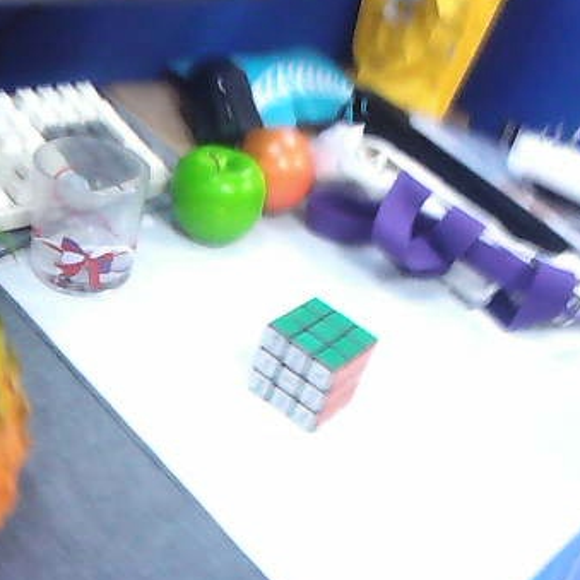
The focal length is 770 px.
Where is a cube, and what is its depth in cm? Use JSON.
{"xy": [313, 355], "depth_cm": 48.8}
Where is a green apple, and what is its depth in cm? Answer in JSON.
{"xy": [218, 183], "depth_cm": 62.4}
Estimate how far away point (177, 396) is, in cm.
51.3
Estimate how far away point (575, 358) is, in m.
0.666
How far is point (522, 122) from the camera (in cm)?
93.3
